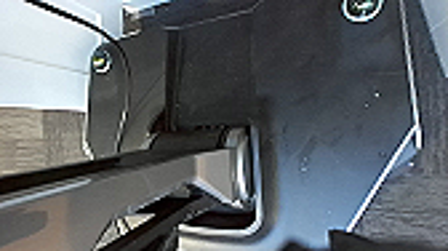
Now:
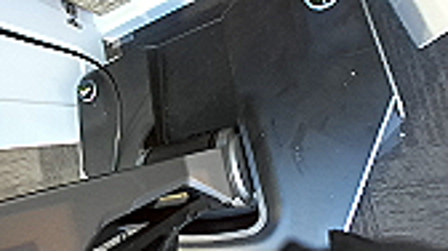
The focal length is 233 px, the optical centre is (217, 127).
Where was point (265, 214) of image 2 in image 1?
[260, 219]
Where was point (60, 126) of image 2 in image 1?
[68, 92]
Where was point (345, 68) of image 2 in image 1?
[370, 87]
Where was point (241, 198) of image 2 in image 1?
[241, 201]
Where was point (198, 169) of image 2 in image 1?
[205, 169]
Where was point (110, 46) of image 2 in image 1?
[129, 17]
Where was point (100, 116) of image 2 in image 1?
[110, 89]
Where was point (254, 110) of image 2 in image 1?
[268, 114]
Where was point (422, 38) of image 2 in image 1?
out of view
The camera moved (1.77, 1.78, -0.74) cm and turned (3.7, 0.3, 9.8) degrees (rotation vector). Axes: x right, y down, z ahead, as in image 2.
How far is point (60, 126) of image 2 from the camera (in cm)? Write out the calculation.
In image 1: (68, 92)
Lens distortion: small
Corrected for the turn = (68, 92) rotated by (-3.7, -0.3, -9.8) degrees = (64, 133)
Shift in y = 133 - 126 = 7 px, too small to triangulate
Depth by eye: about 61.7 cm
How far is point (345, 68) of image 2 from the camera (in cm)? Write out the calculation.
In image 1: (370, 87)
Lens distortion: small
Corrected for the turn = (370, 87) rotated by (-3.7, -0.3, -9.8) degrees = (359, 78)
Shift in x = 359 - 345 = 14 px
Pixels from centre = 359 - 217 = 142 px
Depth = (focal length * move right - pixels from centre * move ahead) / shift = (233 * 1.77 - 142 * (-0.74)) / 14 = (412.41 - (-105.08)) / 14 = 517.49 / 14 = 37.0 cm
